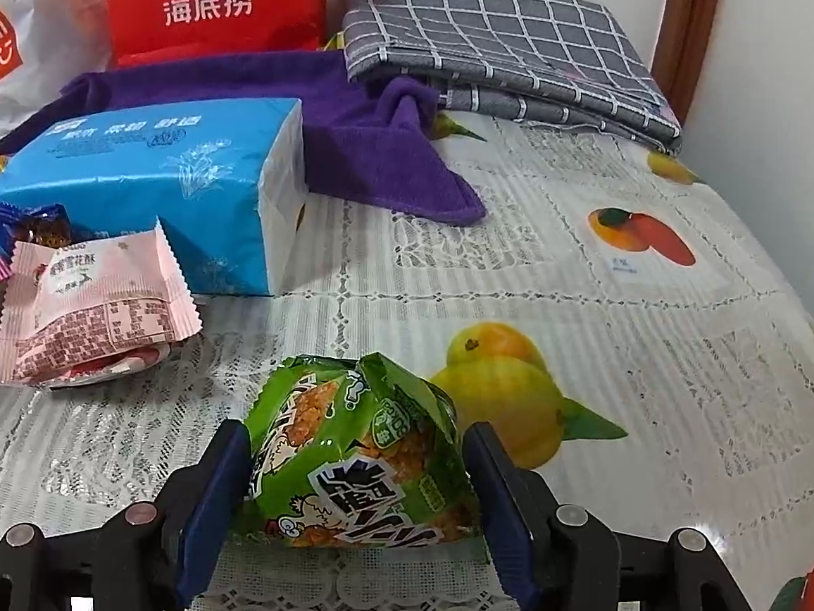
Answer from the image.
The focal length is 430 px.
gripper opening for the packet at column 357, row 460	4.8 cm.
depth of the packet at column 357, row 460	8.6 cm.
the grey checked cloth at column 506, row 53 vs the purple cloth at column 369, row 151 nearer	The purple cloth.
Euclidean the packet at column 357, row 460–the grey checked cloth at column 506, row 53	39.2 cm.
